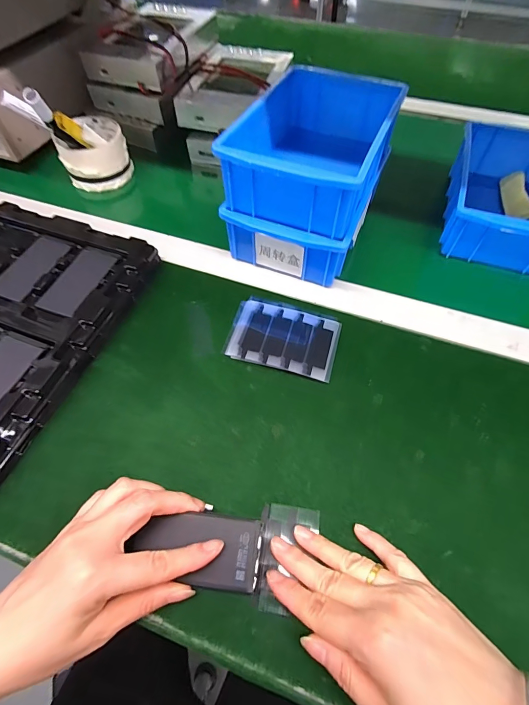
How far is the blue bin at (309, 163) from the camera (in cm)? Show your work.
Edge pixels: (327, 69), (278, 224)
Actual size ≈ 16.5 cm
Size in the image = √((327 - 278)² + (224 - 69)²) = 163 px
Focal length ≈ 360 px
Distance = focal length · actual size / size in the image = 360 · 16.5 / 163 = 36.4 cm
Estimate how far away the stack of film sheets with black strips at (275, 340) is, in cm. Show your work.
Edge pixels: (232, 326), (335, 353)
Actual size ≈ 10.6 cm
Size in the image = √((335 - 232)² + (353 - 326)²) = 106 px
Distance = focal length · actual size / size in the image = 360 · 10.6 / 106 = 36.0 cm
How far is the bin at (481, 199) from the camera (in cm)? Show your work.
Edge pixels: (504, 127), (483, 264)
Actual size ≈ 16.4 cm
Size in the image = √((504 - 483)² + (264 - 127)²) = 139 px
Distance = focal length · actual size / size in the image = 360 · 16.4 / 139 = 42.5 cm
